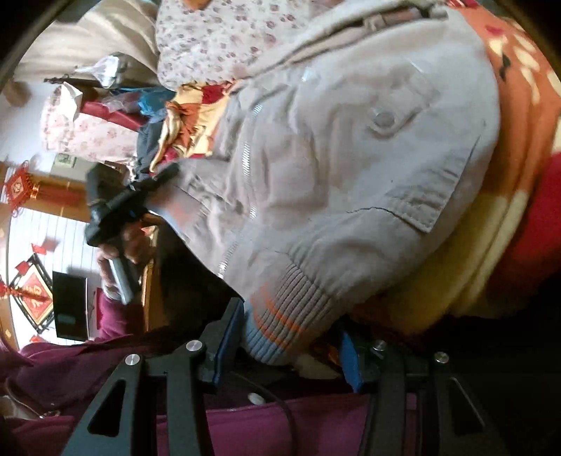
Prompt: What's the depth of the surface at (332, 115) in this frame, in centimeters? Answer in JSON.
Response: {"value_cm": 14.0}

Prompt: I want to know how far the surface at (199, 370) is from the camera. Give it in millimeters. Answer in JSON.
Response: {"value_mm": 68}

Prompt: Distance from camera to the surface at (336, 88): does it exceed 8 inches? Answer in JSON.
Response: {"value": false}

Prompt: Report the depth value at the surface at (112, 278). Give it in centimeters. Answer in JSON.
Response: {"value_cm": 25.2}

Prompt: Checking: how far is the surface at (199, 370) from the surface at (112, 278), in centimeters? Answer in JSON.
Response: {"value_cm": 29.4}

